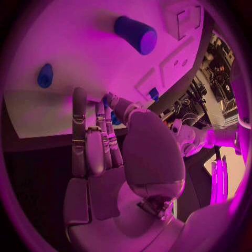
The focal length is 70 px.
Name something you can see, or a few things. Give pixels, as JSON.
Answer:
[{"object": "blue cylinder", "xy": [136, 33]}]

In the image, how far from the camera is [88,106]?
4.68 inches

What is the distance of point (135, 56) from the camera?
85 millimetres

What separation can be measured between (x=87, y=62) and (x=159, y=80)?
0.169m

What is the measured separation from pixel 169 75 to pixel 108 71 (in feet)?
0.565

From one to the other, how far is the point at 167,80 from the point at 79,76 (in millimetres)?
225

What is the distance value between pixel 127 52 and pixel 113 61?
0.071 feet

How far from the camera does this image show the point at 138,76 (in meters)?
0.122

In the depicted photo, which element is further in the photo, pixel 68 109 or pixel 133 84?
pixel 133 84

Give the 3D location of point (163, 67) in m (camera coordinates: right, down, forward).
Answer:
(0.082, -0.098, 0.118)

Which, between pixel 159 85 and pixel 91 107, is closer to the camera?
pixel 91 107

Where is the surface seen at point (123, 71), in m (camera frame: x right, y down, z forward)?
(-0.002, -0.067, 0.099)

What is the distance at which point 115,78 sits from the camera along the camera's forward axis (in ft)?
0.336

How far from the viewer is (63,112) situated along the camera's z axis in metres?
0.092

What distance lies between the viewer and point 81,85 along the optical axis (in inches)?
3.11

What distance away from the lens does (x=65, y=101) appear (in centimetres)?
8.2

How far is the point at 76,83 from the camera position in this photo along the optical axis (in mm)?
73

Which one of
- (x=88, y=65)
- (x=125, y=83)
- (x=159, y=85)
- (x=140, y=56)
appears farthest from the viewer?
(x=159, y=85)
